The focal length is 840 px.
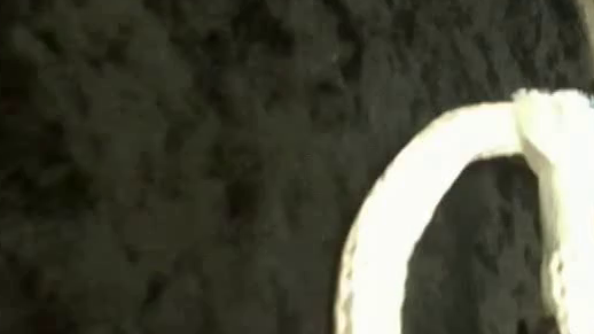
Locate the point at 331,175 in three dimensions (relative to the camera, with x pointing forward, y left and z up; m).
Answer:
(0.171, -0.007, -0.002)

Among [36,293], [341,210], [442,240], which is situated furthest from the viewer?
[442,240]

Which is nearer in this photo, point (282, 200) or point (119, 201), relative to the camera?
point (119, 201)

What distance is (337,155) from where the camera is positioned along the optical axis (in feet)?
0.569

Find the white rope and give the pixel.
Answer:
(571,265)

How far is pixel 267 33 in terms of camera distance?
0.169 m

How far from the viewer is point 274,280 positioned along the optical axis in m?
0.154

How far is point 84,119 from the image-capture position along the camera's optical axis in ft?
0.452

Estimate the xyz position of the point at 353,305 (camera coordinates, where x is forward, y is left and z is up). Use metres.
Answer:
(0.160, -0.011, -0.027)

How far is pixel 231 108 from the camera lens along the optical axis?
0.519ft

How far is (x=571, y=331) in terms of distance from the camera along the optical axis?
0.497ft

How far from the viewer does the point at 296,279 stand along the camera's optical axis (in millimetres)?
158

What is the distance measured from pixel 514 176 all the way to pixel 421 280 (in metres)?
0.052

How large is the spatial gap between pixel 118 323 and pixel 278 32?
0.221 feet

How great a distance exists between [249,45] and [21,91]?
0.153 ft

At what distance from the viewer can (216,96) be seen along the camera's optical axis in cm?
15.6

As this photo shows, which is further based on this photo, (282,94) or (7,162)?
(282,94)
